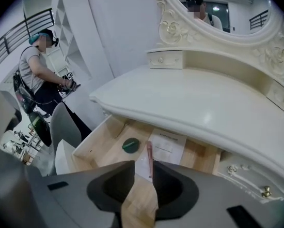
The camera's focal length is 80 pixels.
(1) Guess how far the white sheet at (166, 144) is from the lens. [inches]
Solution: 8.4 inches
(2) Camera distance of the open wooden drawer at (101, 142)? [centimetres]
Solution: 24.3 centimetres
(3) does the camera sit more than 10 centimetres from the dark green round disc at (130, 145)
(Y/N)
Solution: Y
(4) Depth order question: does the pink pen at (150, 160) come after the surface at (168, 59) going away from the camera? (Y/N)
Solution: N
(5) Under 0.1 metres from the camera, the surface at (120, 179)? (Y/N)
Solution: Y
